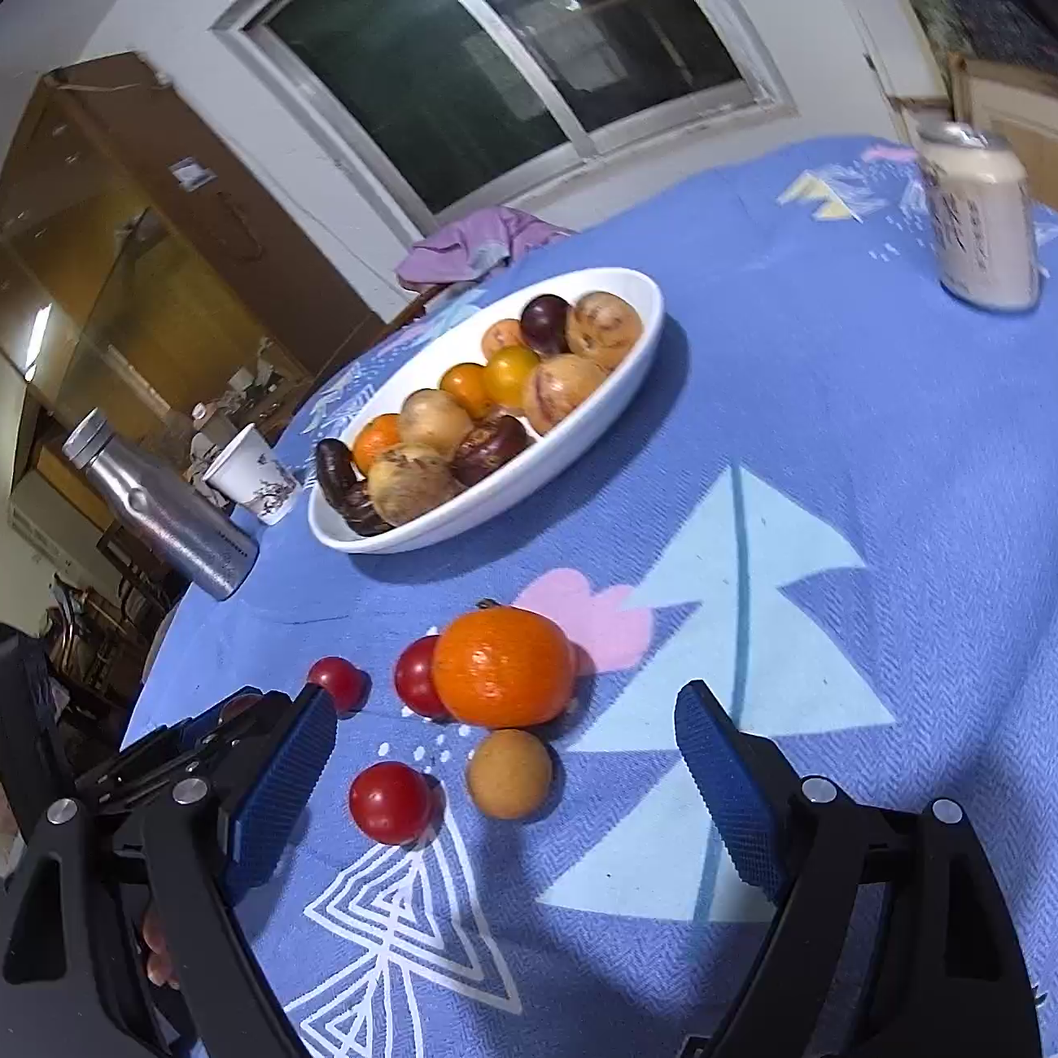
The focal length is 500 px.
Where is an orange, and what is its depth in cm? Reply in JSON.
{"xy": [502, 662], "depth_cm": 14.2}
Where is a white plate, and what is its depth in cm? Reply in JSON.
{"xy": [574, 435], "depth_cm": 19.8}
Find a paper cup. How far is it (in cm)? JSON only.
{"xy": [244, 472], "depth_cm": 41.0}
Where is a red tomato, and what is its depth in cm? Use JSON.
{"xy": [389, 798], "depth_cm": 15.1}
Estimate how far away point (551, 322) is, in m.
0.287
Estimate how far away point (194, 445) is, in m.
1.299
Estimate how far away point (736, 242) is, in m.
0.295
